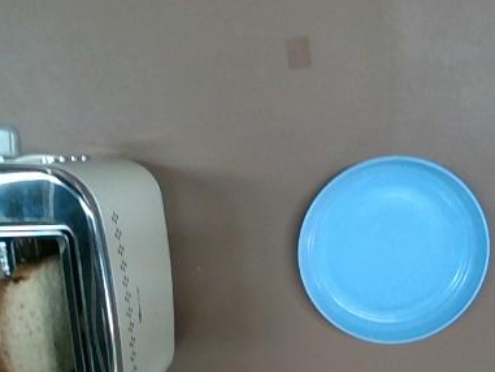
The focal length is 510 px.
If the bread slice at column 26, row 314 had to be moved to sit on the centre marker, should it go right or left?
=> right
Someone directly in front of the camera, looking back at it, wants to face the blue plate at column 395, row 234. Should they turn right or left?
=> left
